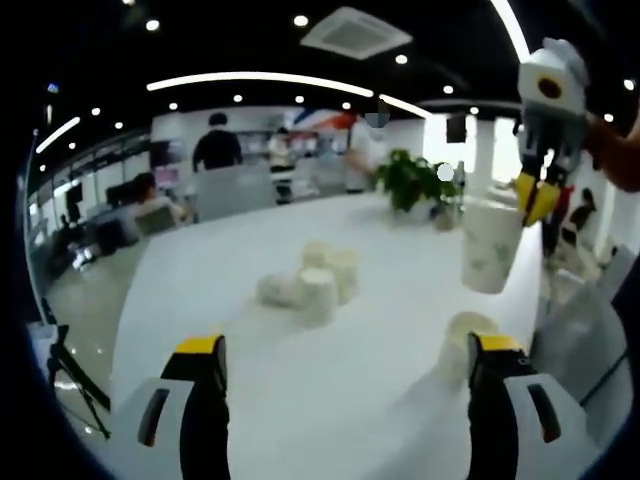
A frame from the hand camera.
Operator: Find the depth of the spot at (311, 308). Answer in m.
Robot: 0.336 m.
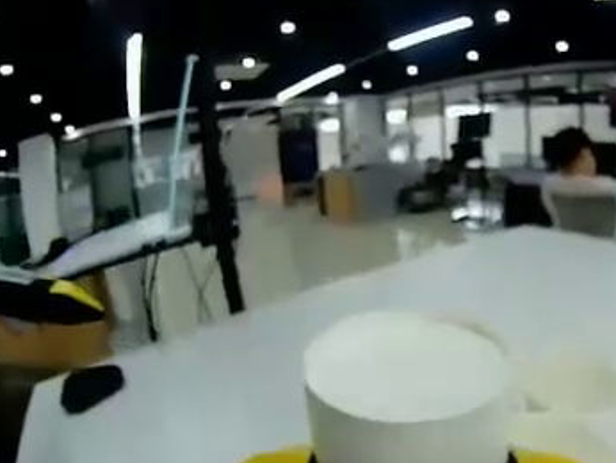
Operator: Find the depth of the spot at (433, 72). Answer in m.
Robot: 5.351 m.
